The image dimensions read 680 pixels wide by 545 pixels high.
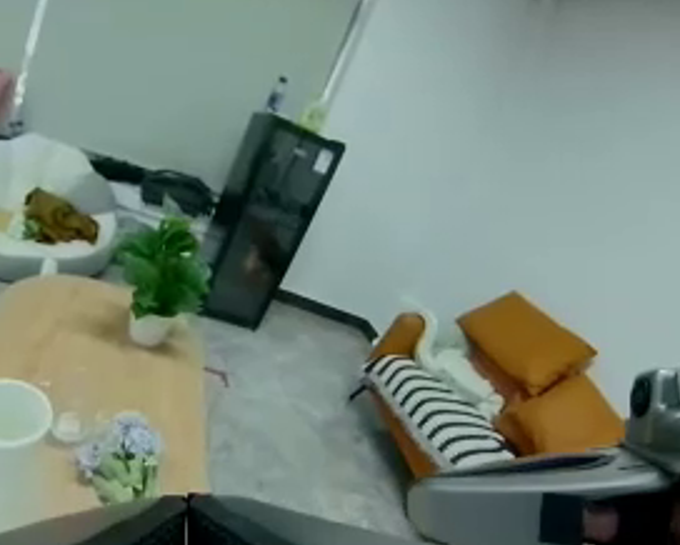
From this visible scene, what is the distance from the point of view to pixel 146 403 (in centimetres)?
60.4

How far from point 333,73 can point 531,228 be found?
1417mm

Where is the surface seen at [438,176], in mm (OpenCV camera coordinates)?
(654, -618, 2592)

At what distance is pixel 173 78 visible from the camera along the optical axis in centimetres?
196.8

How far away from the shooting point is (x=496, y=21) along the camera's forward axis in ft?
7.692

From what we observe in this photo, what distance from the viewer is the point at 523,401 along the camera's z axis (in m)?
1.551

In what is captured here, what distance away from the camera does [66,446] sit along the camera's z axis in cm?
42.6

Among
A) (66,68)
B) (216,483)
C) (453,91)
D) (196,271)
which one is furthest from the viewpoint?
(453,91)

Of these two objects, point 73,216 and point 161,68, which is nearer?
point 73,216

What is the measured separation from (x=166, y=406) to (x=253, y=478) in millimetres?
685

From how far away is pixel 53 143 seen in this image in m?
1.596

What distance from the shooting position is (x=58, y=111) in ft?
5.746

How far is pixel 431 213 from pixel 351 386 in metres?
1.280

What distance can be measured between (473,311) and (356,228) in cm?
94.6

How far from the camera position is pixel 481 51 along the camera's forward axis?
7.814 feet

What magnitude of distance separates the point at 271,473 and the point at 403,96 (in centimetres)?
216.4

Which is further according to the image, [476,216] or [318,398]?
[476,216]

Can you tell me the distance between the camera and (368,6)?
2.096m

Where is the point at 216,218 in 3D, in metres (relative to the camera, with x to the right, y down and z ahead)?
(-0.658, -0.306, 2.004)

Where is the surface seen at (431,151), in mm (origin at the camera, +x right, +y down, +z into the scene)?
(598, -759, 2510)

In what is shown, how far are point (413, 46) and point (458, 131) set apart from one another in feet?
1.950

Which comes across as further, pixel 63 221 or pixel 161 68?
pixel 161 68

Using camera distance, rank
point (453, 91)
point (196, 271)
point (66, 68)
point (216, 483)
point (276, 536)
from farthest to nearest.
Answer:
point (453, 91), point (66, 68), point (216, 483), point (196, 271), point (276, 536)
